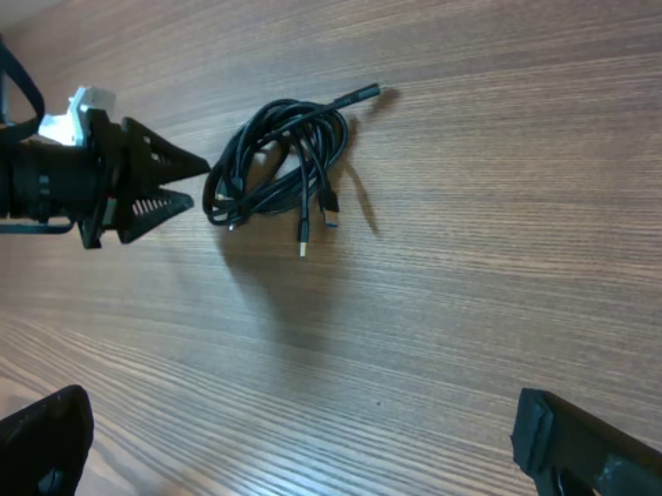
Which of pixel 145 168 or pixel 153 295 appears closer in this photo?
pixel 145 168

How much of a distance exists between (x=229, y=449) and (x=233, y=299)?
0.139 m

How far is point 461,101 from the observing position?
350mm

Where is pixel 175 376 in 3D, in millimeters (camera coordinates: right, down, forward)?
(-162, 134, 457)

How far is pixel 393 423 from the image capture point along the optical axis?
1.114 feet

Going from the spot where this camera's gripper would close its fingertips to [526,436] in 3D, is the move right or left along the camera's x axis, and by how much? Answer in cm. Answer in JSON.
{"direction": "right", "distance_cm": 4.6}

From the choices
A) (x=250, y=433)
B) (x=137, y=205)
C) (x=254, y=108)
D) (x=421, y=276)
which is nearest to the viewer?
(x=421, y=276)

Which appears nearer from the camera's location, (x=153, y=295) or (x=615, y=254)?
(x=615, y=254)

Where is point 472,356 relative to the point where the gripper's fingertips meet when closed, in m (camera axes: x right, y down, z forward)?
(0.104, 0.042, 0.225)

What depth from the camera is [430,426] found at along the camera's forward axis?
0.327 m

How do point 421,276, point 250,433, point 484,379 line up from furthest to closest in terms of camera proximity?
1. point 250,433
2. point 421,276
3. point 484,379

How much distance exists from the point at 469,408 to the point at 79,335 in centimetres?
47.5

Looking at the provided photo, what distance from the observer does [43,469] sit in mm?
77

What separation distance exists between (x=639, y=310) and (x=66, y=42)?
0.803 m

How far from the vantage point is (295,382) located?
0.386 metres

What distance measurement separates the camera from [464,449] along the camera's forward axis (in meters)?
0.313

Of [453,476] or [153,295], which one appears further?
[153,295]

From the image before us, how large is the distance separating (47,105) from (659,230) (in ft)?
2.578

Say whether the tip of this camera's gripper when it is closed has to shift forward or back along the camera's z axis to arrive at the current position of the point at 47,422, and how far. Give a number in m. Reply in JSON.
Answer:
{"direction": "back", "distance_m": 0.019}

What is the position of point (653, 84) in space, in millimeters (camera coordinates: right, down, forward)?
(204, -104, 291)

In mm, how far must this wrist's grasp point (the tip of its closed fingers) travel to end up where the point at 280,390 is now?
314

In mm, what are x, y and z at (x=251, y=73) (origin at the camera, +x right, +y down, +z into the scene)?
(-84, -183, 465)

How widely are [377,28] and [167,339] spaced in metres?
0.372

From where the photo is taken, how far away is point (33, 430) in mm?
72

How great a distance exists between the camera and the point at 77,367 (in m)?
0.540

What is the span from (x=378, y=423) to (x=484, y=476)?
8.1cm

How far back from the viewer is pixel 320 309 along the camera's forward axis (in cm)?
38.4
